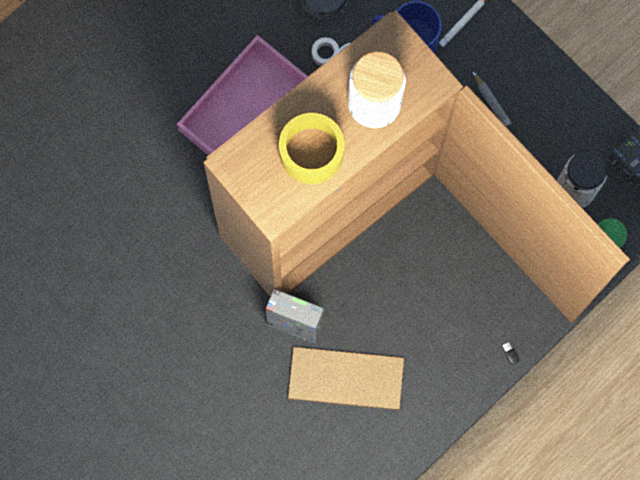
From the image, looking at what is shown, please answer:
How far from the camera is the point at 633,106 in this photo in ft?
12.87

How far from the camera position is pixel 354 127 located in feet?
8.87

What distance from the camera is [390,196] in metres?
3.21

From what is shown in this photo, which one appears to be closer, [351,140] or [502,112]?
[351,140]

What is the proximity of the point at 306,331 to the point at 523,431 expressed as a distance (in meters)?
0.87

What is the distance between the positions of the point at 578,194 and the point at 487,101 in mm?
262

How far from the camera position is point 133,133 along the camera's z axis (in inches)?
127.67

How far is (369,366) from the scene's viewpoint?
10.294ft

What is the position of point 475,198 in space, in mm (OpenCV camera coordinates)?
(267, -71, 3108)

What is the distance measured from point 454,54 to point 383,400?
64.7cm

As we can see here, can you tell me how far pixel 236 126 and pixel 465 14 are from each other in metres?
0.47

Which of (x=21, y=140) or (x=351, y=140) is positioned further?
(x=21, y=140)

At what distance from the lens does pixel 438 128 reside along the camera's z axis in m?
2.88

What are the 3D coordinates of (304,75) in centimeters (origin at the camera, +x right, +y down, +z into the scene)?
(-2.8, -29.3, 322.5)

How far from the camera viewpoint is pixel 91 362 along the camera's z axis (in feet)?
10.36

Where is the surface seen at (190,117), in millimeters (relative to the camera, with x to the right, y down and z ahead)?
(-231, -218, 3224)

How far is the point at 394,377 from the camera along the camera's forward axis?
313.4cm

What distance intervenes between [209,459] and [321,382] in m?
0.23

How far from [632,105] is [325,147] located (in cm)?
140.5

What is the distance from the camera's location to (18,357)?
10.358 ft
